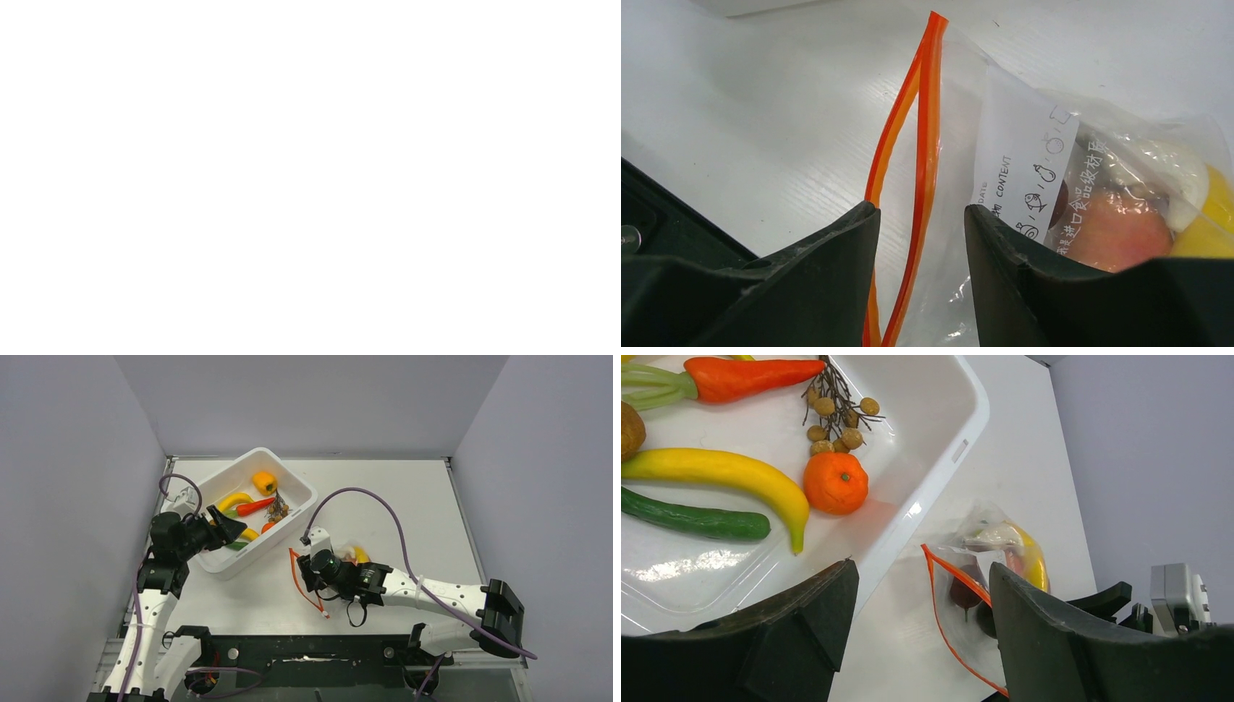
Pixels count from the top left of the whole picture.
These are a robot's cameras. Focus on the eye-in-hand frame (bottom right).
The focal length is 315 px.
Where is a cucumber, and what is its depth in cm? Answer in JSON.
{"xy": [694, 520], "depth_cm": 27.3}
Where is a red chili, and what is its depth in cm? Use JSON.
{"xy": [751, 377], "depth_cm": 31.7}
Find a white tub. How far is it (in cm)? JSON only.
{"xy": [939, 464], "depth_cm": 30.8}
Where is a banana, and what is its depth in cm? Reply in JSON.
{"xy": [728, 474], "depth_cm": 29.1}
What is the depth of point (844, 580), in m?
0.129
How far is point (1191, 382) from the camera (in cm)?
68.3
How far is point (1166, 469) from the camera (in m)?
0.718
